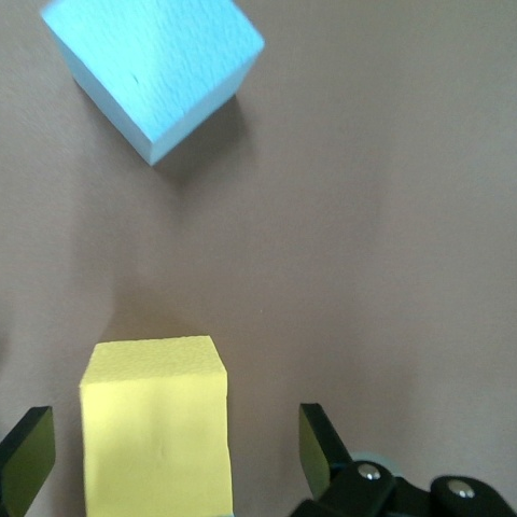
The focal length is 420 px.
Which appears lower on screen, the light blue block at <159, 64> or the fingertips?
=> the fingertips
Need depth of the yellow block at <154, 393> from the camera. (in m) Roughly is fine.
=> 0.16 meters
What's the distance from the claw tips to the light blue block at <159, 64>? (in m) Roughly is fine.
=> 0.13 meters
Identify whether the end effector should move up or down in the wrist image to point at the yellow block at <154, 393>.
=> up
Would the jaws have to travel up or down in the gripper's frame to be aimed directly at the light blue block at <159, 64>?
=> up
